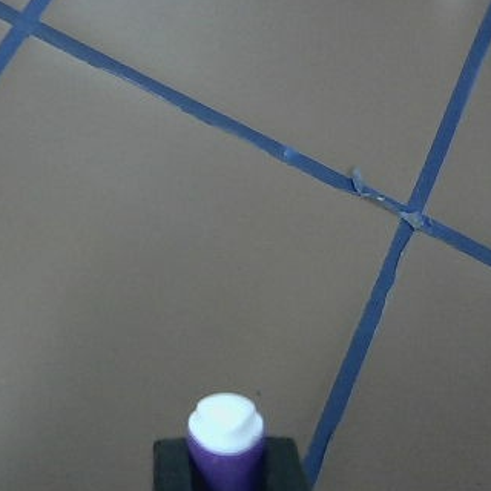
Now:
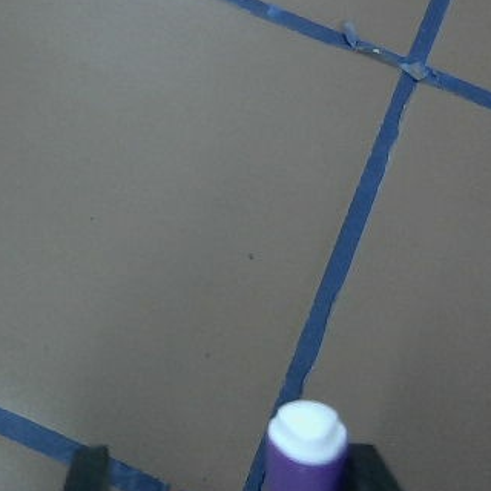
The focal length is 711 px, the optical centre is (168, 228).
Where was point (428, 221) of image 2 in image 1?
[418, 366]
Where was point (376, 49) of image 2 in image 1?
[380, 197]
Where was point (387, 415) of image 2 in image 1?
out of view
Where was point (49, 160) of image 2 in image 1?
[77, 290]
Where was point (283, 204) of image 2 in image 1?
[289, 344]
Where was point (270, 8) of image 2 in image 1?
[287, 150]
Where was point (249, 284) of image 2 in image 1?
hidden
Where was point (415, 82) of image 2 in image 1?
[412, 230]
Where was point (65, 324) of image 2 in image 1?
[86, 453]
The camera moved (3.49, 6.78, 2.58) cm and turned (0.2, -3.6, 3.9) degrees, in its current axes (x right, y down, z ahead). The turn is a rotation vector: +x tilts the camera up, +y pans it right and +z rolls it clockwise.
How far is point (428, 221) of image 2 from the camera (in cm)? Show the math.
Match in image 1: (418, 366)
Lens distortion: small
Corrected for the turn = (418, 366) rotated by (-0.2, 3.6, -3.9) degrees = (479, 353)
Shift in y = 353 - 221 = 132 px
Pixels from centre = 353 - 228 = 125 px
Depth = (focal length · move down - pixels from centre · move ahead) / shift = (711 · 6.78 - 125 · 2.58) / 132 = (4820.58 - 322.5) / 132 = 4498.08 / 132 = 34.1 cm
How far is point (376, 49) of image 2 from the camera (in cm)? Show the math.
Match in image 1: (380, 197)
Lens distortion: small
Corrected for the turn = (380, 197) rotated by (-0.2, 3.6, -3.9) degrees = (427, 183)
Shift in y = 183 - 49 = 134 px
Pixels from centre = 183 - 228 = -45 px
Depth = (focal length · move down - pixels from centre · move ahead) / shift = (711 · 6.78 - (-45) · 2.58) / 134 = (4820.58 - (-116.1)) / 134 = 4936.68 / 134 = 36.8 cm
